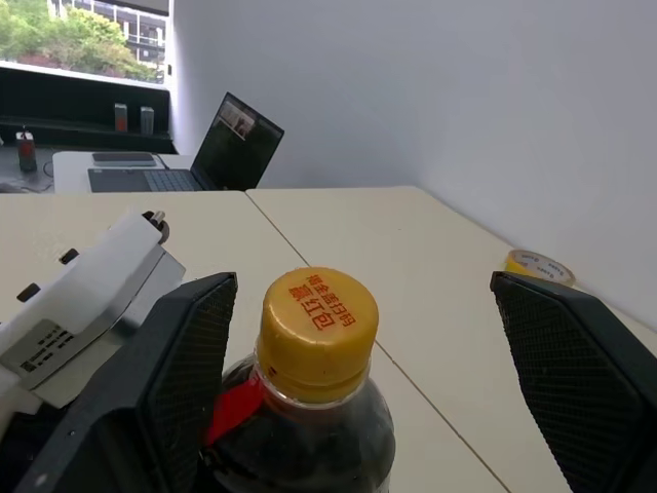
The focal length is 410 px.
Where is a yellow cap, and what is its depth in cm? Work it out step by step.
Position in the image: (320, 315)
Opposite edges: (260, 327), (373, 343)
Span in pixels = √((373 - 260)² + (343 - 327)²) = 114 px
True span ≈ 2.3 cm
Distance = focal length × true span / span in pixels = 410 × 2.3 / 114 = 8.3 cm
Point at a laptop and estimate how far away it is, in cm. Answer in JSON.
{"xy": [242, 127], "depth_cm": 86.2}
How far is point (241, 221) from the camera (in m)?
0.534
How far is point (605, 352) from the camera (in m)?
0.065
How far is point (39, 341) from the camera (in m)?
0.093
